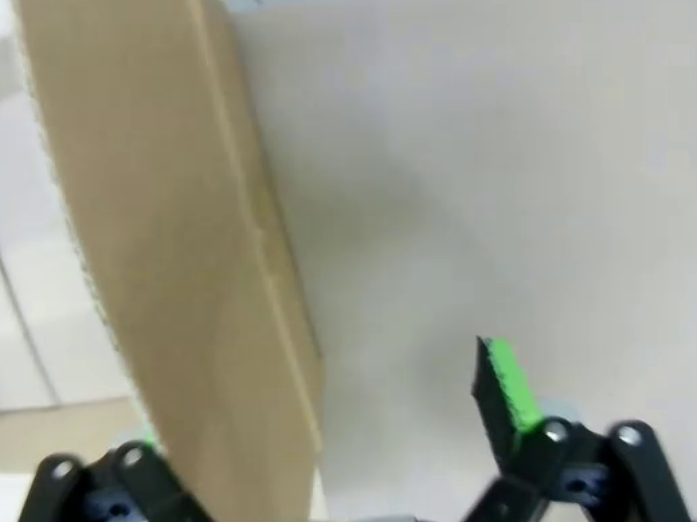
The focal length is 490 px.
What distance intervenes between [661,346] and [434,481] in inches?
8.39

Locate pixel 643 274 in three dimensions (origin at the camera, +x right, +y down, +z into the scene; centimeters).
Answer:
(22.2, 1.1, 31.9)

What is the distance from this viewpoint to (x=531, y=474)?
0.083m

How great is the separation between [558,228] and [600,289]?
0.060 m

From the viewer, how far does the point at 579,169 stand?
30.1cm

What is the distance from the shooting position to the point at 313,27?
0.276 meters

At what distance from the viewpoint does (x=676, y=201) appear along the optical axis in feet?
1.007

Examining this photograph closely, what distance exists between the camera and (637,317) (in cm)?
32.7

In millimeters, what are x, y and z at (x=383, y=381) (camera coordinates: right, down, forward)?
(25, 85, 334)

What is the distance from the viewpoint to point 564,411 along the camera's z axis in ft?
0.333

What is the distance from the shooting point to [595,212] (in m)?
0.308

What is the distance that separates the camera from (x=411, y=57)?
0.926 feet

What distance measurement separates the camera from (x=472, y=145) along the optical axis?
0.296 metres

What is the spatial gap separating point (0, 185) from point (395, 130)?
0.288 metres

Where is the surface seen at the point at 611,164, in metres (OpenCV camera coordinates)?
(0.183, -0.066, 0.300)

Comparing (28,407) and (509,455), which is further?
(28,407)

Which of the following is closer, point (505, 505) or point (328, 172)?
point (505, 505)

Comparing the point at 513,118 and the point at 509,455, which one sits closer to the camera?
the point at 509,455

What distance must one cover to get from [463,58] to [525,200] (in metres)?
0.100

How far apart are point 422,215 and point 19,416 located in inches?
14.23

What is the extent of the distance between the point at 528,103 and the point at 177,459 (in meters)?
0.286
